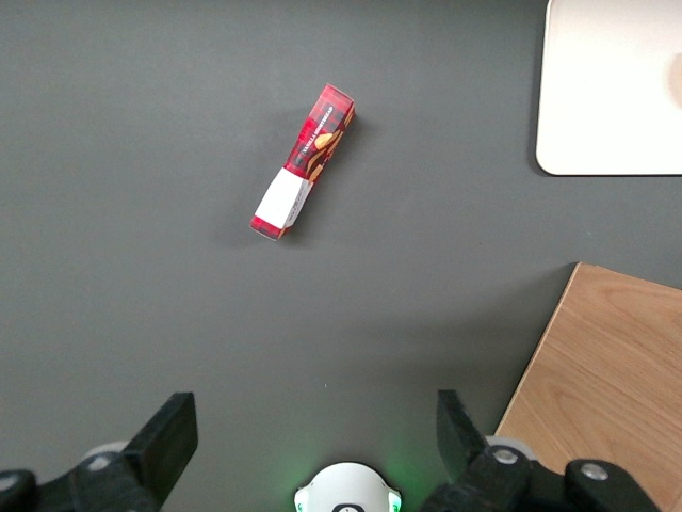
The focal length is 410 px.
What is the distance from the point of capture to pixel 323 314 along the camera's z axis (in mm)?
676

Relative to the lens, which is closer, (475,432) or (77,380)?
(475,432)

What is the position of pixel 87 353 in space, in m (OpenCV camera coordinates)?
(-0.432, 0.155, 0.693)

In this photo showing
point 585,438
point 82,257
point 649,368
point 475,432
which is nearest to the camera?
point 475,432

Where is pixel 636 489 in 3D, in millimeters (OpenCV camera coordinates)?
(64, 50, 90)

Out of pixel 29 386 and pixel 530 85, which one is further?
pixel 29 386

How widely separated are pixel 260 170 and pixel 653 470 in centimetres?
60.8

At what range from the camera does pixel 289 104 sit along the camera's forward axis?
2.031 ft

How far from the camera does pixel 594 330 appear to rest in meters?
0.567

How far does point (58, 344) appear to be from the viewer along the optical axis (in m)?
0.690

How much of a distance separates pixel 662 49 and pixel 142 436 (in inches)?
31.34

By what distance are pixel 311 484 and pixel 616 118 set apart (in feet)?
2.535

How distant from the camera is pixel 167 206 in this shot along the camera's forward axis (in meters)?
0.647

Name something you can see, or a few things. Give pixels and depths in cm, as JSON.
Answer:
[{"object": "tray", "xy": [613, 96], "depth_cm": 61.2}, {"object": "red cookie box", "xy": [304, 161], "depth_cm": 53.4}, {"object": "wooden two-drawer cabinet", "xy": [609, 372], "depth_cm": 51.6}]

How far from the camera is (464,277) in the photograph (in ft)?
2.176

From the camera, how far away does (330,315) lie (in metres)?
0.676

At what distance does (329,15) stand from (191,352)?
22.39 inches

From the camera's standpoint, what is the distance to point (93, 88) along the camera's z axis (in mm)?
617
